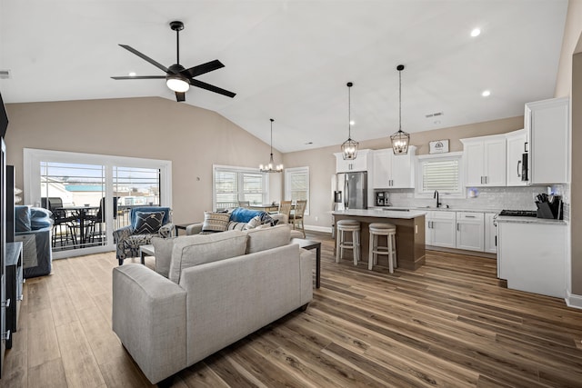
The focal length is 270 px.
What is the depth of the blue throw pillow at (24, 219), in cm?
390.2
